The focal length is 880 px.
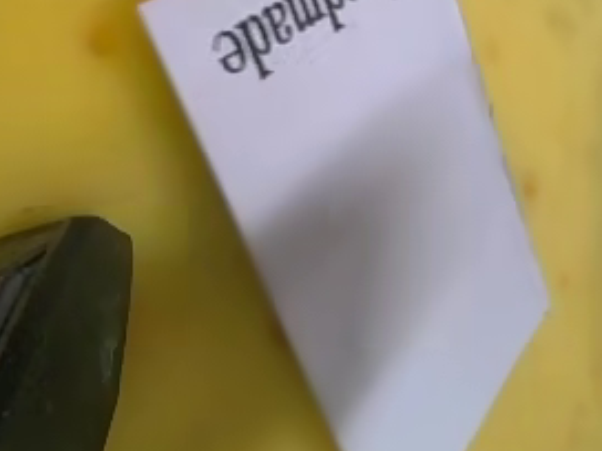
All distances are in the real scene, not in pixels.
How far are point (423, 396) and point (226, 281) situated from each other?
0.139ft

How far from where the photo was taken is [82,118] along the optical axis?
0.321 ft

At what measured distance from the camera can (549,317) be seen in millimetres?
187

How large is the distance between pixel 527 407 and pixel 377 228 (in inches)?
2.56

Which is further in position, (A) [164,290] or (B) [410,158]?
(B) [410,158]

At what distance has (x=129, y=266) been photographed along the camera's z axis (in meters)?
0.100

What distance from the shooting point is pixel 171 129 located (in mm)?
108

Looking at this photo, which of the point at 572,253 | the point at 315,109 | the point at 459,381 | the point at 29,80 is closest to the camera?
the point at 29,80

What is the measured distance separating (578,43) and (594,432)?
9.5 cm

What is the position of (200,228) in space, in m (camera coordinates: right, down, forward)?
(-0.012, 0.000, 0.110)

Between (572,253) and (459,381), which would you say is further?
(572,253)

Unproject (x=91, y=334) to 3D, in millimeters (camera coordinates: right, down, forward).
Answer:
(-20, 10, 87)

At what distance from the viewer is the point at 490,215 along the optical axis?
0.522 ft

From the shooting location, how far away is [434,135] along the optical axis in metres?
0.146

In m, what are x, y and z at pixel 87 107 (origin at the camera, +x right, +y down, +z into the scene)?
(-0.024, -0.013, 0.099)

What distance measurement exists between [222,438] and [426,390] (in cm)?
4.1

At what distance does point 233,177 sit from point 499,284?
6.9cm

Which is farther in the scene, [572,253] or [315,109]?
[572,253]

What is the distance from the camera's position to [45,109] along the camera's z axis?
9.5cm

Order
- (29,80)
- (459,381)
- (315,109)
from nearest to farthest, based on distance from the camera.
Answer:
(29,80)
(315,109)
(459,381)

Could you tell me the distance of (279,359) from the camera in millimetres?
119

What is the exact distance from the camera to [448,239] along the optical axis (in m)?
0.146

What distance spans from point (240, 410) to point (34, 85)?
4.7 centimetres
